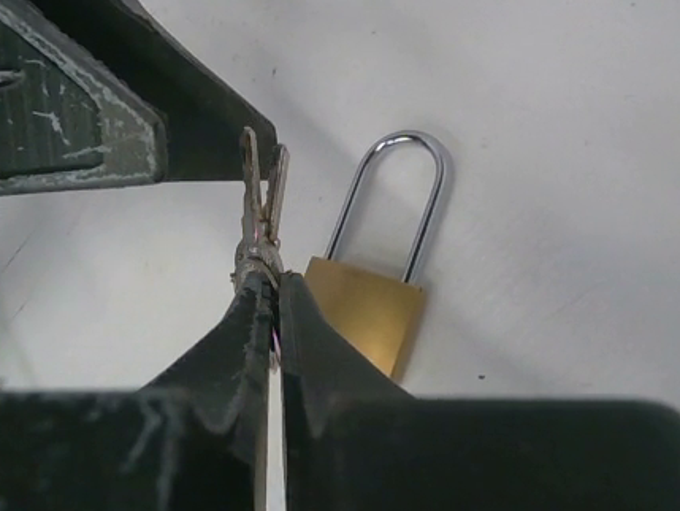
Camera distance of pixel 496,319? [mm] Just the number.
256
How far does the camera sit from pixel 525,211? [mm] Just the number.
262
Range to pixel 311,151? [mm] Just the number.
319
Is pixel 378,54 in front of pixel 626,176, as seen from the camera? Return a boolean.
False
From the viewpoint of this shot, is pixel 99,345 under 280 mm away? Return a boolean.
False
What's the distance from my viewpoint to pixel 343,73? [mm] Just the number.
324
